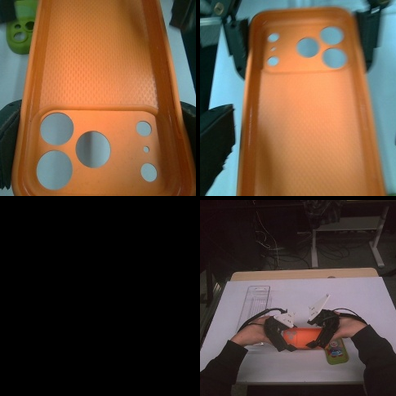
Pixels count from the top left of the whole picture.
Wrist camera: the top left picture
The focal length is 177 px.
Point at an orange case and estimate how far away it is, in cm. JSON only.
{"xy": [100, 61], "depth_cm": 9.2}
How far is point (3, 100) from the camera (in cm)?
17.7
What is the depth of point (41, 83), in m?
0.086
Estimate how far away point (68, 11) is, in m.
0.110
